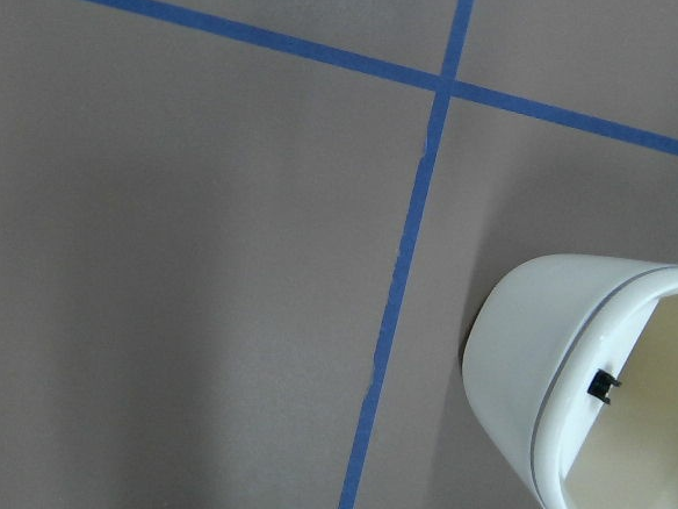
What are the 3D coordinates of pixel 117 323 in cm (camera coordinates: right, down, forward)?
(-13.5, 4.2, 33.2)

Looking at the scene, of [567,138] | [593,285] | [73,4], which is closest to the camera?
[593,285]

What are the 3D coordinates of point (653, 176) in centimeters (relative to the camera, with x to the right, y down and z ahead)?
(20.9, -5.2, 35.2)

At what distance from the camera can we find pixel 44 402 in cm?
33.3

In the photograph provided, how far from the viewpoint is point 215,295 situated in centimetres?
33.5

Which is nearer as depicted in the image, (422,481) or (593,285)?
(593,285)

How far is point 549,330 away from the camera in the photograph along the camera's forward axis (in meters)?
0.24

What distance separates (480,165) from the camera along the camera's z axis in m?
0.34

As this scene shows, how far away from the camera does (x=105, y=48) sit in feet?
1.04

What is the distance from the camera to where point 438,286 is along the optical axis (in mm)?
346

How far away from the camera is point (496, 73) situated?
0.34 m

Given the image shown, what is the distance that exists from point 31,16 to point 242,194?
0.507 ft

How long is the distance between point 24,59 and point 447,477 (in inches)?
14.46

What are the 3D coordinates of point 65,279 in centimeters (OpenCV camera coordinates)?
(-16.4, 1.5, 32.7)

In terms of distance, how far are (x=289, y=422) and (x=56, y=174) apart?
207 mm

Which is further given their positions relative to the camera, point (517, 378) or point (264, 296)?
point (264, 296)

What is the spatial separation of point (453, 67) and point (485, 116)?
0.04 m

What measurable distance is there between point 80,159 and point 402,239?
0.654 feet

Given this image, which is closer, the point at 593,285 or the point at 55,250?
the point at 593,285

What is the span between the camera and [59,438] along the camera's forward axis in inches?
13.21

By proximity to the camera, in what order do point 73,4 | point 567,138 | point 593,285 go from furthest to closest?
point 567,138 > point 73,4 > point 593,285

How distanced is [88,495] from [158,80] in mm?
260

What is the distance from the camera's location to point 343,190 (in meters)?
0.34
